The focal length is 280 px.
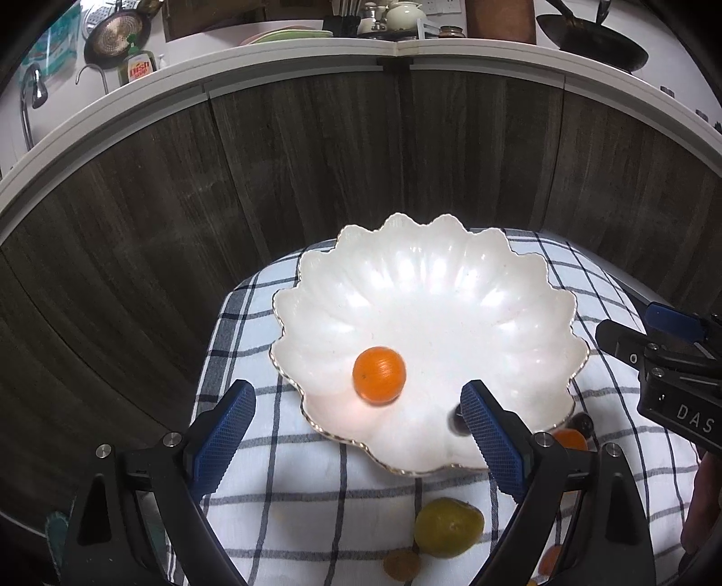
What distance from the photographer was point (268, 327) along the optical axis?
30.7 cm

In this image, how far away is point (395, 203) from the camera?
0.72 m

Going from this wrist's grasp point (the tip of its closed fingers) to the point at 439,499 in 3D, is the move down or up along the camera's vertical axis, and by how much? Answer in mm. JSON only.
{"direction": "down", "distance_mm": 95}

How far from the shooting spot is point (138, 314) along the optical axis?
0.35 meters

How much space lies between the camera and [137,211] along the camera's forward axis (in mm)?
289

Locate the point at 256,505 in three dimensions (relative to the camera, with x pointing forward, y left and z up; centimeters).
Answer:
(17.3, 8.2, -16.2)

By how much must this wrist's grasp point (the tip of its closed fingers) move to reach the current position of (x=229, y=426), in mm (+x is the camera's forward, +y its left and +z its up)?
(-50, 43, -6)

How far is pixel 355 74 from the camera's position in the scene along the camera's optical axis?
1.370 feet

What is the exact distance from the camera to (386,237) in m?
0.32

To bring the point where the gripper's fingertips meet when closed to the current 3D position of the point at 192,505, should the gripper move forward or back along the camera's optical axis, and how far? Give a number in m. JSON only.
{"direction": "back", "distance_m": 0.088}

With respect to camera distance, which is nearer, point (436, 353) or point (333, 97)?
point (436, 353)

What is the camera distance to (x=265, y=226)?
474mm

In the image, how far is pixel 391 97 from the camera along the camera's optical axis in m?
0.51

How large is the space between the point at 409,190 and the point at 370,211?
0.457 ft

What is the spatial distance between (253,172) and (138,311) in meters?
0.30

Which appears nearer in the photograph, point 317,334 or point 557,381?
point 557,381

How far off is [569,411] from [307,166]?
533mm

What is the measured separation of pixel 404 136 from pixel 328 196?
27.0cm

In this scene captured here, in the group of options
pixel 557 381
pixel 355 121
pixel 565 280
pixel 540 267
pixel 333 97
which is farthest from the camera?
pixel 355 121

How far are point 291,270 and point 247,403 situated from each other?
29.6 cm

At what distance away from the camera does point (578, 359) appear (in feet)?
0.56

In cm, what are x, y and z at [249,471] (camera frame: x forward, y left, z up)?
(19.4, 9.2, -14.1)

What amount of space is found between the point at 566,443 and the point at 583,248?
0.47m

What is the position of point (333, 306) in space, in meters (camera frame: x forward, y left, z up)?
(0.291, 0.025, 0.001)

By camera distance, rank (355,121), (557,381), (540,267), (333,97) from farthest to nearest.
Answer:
(355,121) > (333,97) > (540,267) > (557,381)

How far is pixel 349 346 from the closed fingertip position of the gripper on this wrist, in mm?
142

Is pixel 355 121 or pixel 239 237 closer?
pixel 239 237
